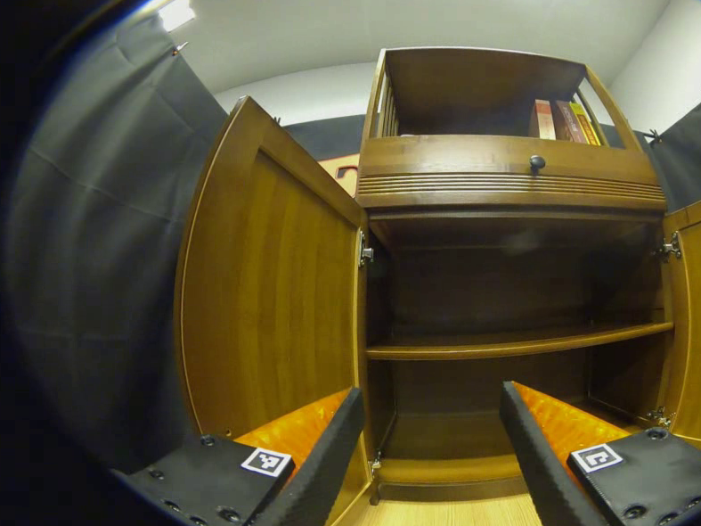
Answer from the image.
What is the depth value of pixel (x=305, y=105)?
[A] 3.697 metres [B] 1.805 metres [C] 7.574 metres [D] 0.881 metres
B
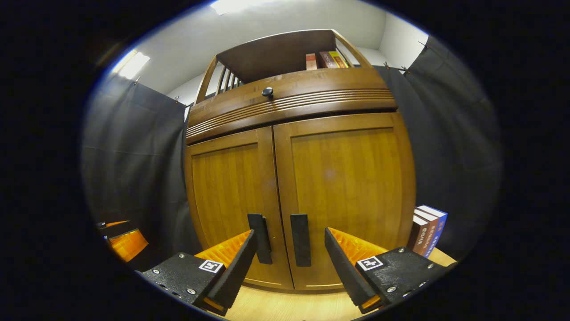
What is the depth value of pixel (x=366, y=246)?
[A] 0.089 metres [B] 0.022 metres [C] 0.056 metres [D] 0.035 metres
A
